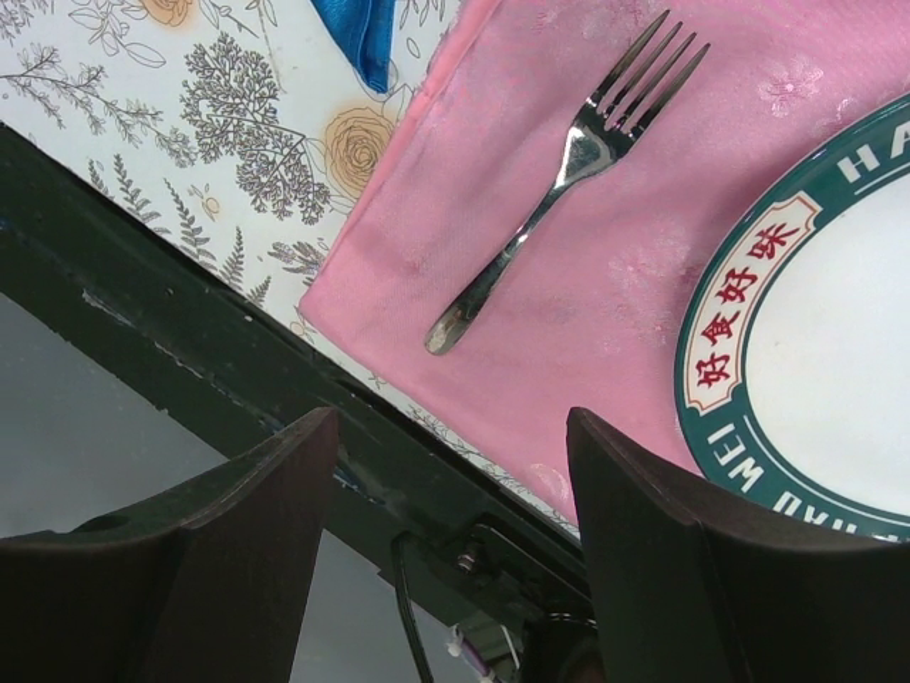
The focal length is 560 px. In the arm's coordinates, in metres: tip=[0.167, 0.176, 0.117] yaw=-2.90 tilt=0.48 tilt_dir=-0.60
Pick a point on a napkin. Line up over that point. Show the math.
Napkin: pixel (579, 323)
Spot straight below the gripper: (533, 280)
Offset right in the picture ≈ 0.020 m
Offset up in the picture ≈ -0.017 m
Picture right, in the arm's axes = (cos(yaw), sin(yaw)) = (cos(-2.90), sin(-2.90)) = (-0.971, -0.239)
Picture up, in the arm's axes = (-sin(yaw), cos(yaw)) = (0.239, -0.971)
Move = offset right * picture right + offset up * picture up = 0.020 * (-0.971, -0.239) + (-0.017) * (0.239, -0.971) = (-0.023, 0.012) m
Target = tip + move = (0.167, 0.176) + (-0.023, 0.012) = (0.144, 0.188) m
Distance to move = sqrt((-0.023)^2 + 0.012^2) = 0.026 m
Lined up before moving (within 0.02 m)? 0.026 >= 0.02, so no
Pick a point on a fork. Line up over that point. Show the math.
Fork: pixel (602, 138)
Spot straight below the gripper: (533, 280)
Offset right in the picture ≈ 0.021 m
Offset up in the picture ≈ 0.057 m
Picture right, in the arm's axes = (cos(yaw), sin(yaw)) = (cos(-2.90), sin(-2.90)) = (-0.971, -0.239)
Picture up, in the arm's axes = (-sin(yaw), cos(yaw)) = (0.239, -0.971)
Move = offset right * picture right + offset up * picture up = 0.021 * (-0.971, -0.239) + 0.057 * (0.239, -0.971) = (-0.007, -0.060) m
Target = tip + move = (0.167, 0.176) + (-0.007, -0.060) = (0.160, 0.116) m
Distance to move = sqrt((-0.007)^2 + (-0.060)^2) = 0.060 m
Lined up before moving (within 0.02 m)? 0.060 >= 0.02, so no
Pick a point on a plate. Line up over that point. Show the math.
Plate: pixel (794, 349)
Spot straight below the gripper: (533, 280)
Offset right in the picture ≈ 0.100 m
Offset up in the picture ≈ -0.013 m
Picture right, in the arm's axes = (cos(yaw), sin(yaw)) = (cos(-2.90), sin(-2.90)) = (-0.971, -0.239)
Picture up, in the arm's axes = (-sin(yaw), cos(yaw)) = (0.239, -0.971)
Move = offset right * picture right + offset up * picture up = 0.100 * (-0.971, -0.239) + (-0.013) * (0.239, -0.971) = (-0.100, -0.011) m
Target = tip + move = (0.167, 0.176) + (-0.100, -0.011) = (0.067, 0.165) m
Distance to move = sqrt((-0.100)^2 + (-0.011)^2) = 0.101 m
Lined up before moving (within 0.02 m)? 0.101 >= 0.02, so no
